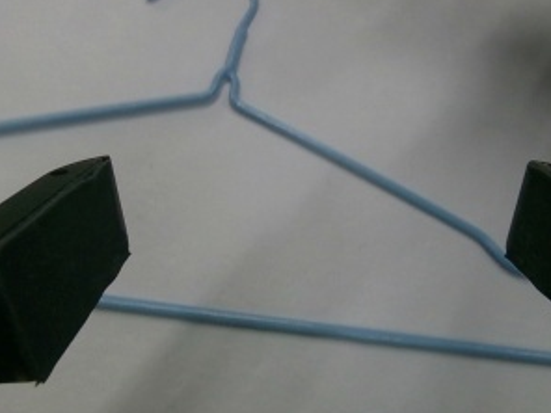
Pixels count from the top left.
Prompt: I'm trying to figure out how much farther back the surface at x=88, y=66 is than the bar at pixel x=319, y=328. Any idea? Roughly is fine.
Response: Roughly 50 millimetres farther from the camera.

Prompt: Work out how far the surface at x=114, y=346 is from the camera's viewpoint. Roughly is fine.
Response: Roughly 137 millimetres from the viewpoint.

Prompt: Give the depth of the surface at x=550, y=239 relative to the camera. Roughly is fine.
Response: Looks like 79 millimetres.

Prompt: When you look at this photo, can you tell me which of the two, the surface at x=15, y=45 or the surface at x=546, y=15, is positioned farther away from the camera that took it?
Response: the surface at x=546, y=15

